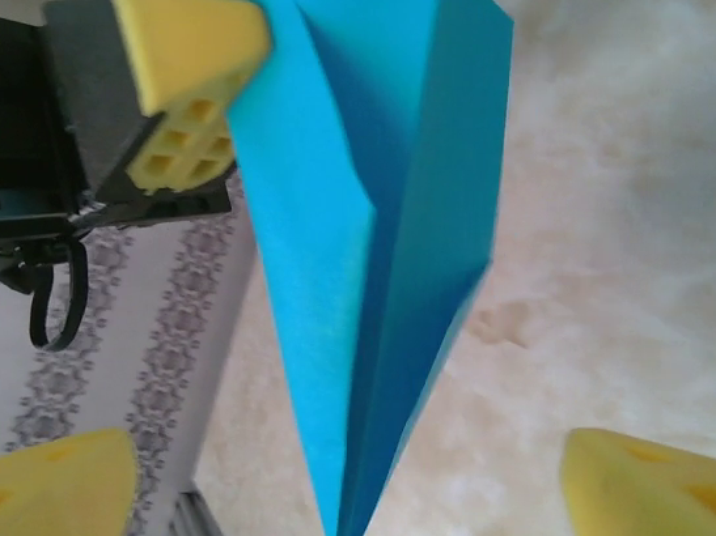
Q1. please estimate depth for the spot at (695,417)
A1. about 8.0 inches

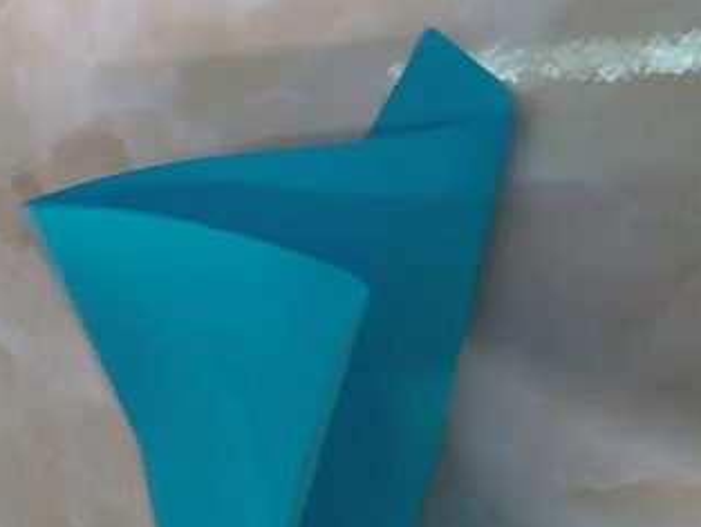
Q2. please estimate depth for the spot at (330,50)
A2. about 4.8 inches

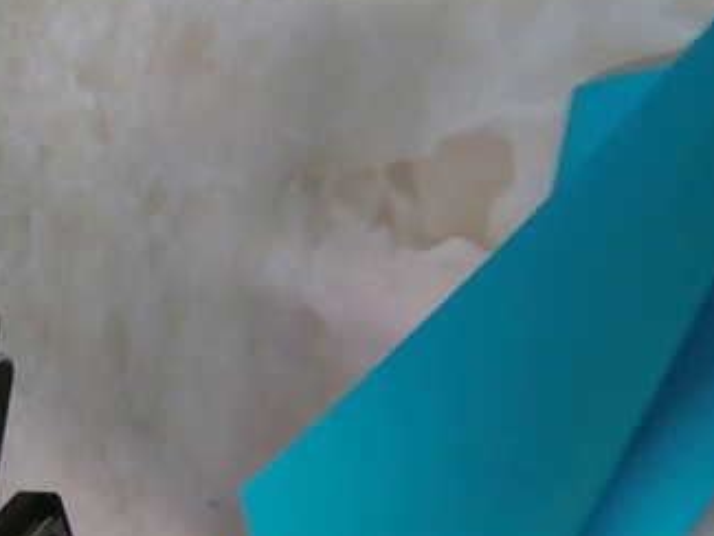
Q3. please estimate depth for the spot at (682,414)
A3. about 5.4 inches

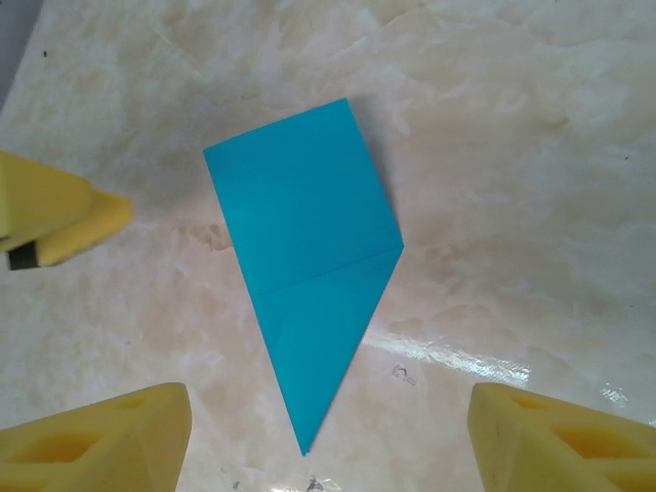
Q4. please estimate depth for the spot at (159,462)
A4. about 3.1 inches

